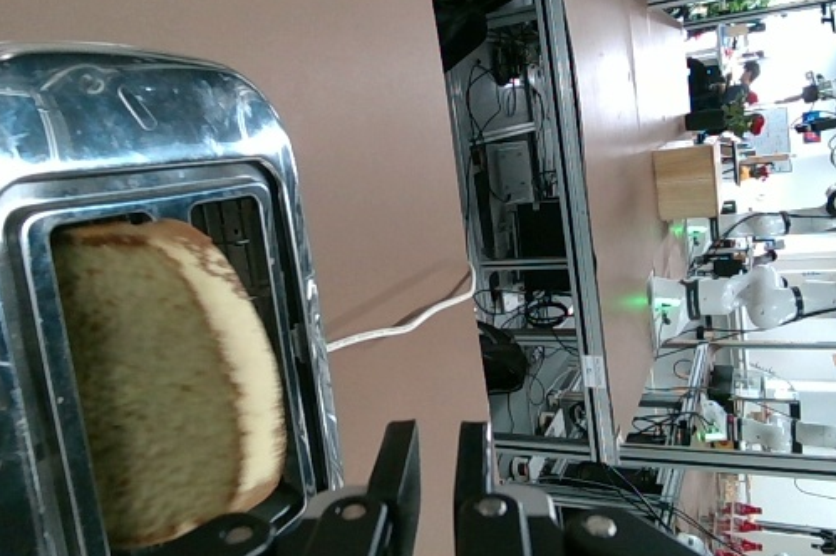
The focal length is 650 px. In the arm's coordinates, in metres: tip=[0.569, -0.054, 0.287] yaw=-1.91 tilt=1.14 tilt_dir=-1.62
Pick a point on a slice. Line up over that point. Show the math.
Slice: at (163, 377)
Where the gripper would land: (199, 433)
Offset right in the picture ~ -0.005 m
Offset up in the picture ~ 0.017 m
Picture right, in the arm's axes = (cos(yaw), sin(yaw)) = (cos(-1.91), sin(-1.91)) = (-0.333, -0.943)
Picture up, in the arm's axes = (-sin(yaw), cos(yaw)) = (0.943, -0.333)
Move = offset right * picture right + offset up * picture up = -0.005 * (-0.333, -0.943) + 0.017 * (0.943, -0.333) = (0.018, -0.001) m
Target = tip + move = (0.569, -0.054) + (0.018, -0.001) = (0.587, -0.055) m
Distance to move = sqrt(0.018**2 + (-0.001)**2) = 0.018 m
Lined up before moving (within 0.02 m)? 0.018 < 0.02, so yes
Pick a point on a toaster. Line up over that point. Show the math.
Toaster: at (128, 136)
Where the gripper would land: (199, 433)
Offset right in the picture ~ -0.012 m
Offset up in the picture ~ 0.095 m
Picture right, in the arm's axes = (cos(yaw), sin(yaw)) = (cos(-1.91), sin(-1.91)) = (-0.333, -0.943)
Picture up, in the arm's axes = (-sin(yaw), cos(yaw)) = (0.943, -0.333)
Move = offset right * picture right + offset up * picture up = -0.012 * (-0.333, -0.943) + 0.095 * (0.943, -0.333) = (0.094, -0.020) m
Target = tip + move = (0.569, -0.054) + (0.094, -0.020) = (0.663, -0.074) m
Distance to move = sqrt(0.094**2 + (-0.020)**2) = 0.096 m
Lined up before moving (within 0.02 m)? 0.096 >= 0.02, so no
